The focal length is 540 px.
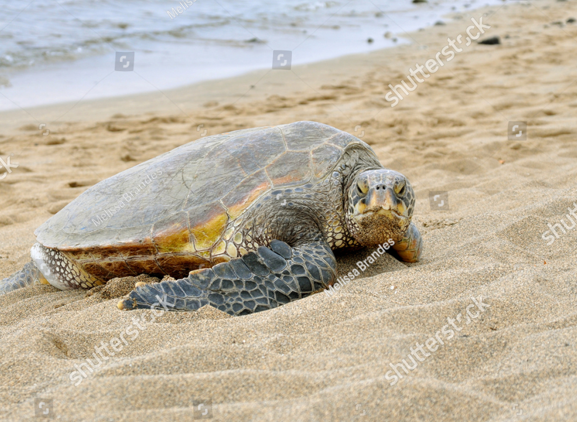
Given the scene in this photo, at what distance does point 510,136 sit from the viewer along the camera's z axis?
6003 mm

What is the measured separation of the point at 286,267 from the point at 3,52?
9.70 metres

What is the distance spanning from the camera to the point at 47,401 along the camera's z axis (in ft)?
5.75

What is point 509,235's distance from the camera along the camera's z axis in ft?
10.9

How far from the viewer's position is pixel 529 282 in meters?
2.50

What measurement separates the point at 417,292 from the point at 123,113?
6587mm

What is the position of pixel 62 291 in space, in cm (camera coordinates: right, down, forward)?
(-146, 52, 343)

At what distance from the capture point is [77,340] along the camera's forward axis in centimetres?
232

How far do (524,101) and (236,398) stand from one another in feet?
22.9

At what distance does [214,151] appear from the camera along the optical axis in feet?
11.0

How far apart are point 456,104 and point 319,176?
531cm

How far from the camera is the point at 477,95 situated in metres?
8.06

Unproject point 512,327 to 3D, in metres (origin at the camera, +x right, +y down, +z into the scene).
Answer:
(0.89, 0.47, 2.15)

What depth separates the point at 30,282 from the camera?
3487 millimetres

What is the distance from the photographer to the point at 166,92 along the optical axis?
887 centimetres

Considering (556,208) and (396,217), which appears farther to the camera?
(556,208)

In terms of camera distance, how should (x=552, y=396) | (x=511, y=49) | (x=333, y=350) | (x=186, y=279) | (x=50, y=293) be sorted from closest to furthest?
(x=552, y=396)
(x=333, y=350)
(x=186, y=279)
(x=50, y=293)
(x=511, y=49)

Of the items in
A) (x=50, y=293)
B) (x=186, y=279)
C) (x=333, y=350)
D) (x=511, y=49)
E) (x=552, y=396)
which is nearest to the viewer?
(x=552, y=396)

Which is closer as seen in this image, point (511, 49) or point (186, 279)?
point (186, 279)

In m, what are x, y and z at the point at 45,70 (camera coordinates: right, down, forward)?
(-4.36, -2.51, 9.57)

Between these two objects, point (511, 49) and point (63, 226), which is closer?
point (63, 226)

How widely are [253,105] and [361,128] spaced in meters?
1.99

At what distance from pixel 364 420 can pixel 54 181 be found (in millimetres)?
4941
